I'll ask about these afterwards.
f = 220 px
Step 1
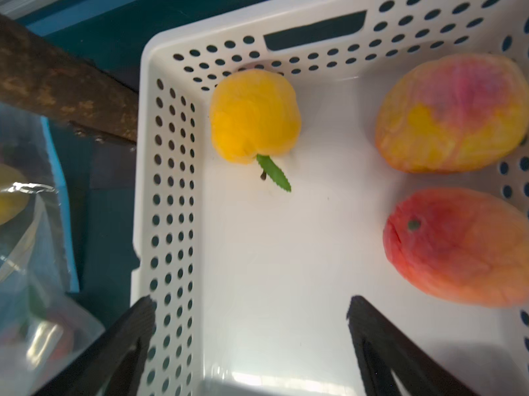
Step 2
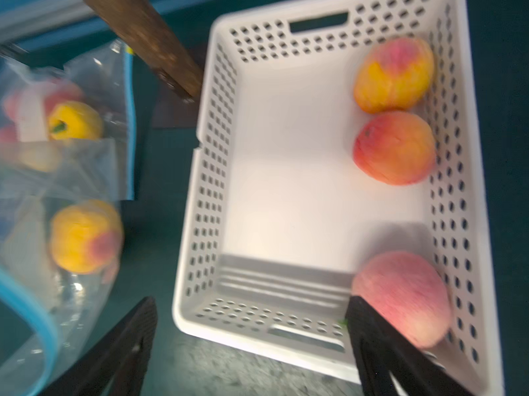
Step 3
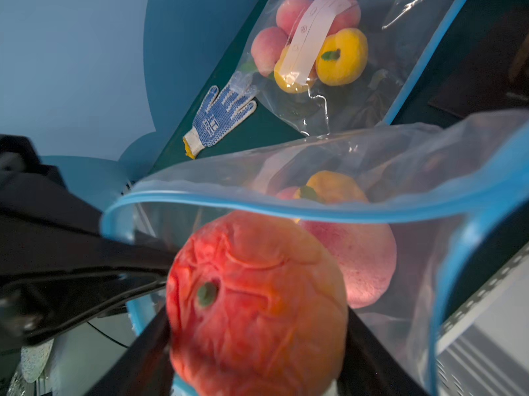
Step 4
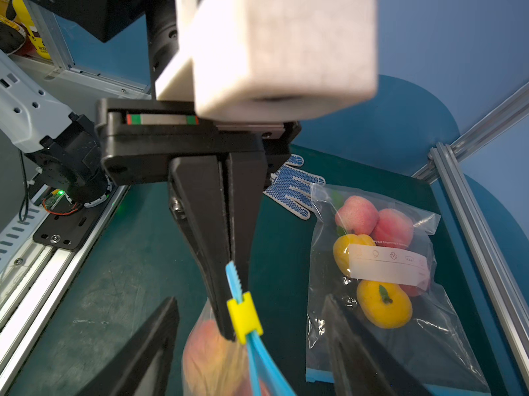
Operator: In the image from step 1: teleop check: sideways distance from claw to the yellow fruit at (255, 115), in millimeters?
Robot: Estimate: 4 mm right.
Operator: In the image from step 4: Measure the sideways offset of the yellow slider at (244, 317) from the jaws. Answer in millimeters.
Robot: 2 mm left or so.
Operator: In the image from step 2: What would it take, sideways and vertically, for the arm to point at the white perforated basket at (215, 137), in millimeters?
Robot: Jog 43 mm left and 16 mm up.
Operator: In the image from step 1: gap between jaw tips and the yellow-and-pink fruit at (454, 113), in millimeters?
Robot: 151 mm from the fingertips.
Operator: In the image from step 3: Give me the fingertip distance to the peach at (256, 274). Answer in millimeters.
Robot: 36 mm.
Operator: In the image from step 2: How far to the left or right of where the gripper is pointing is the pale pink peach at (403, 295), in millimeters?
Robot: 134 mm right.
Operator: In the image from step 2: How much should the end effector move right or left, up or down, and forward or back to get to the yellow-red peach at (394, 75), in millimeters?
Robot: 150 mm right, 81 mm up and 193 mm forward to get there.
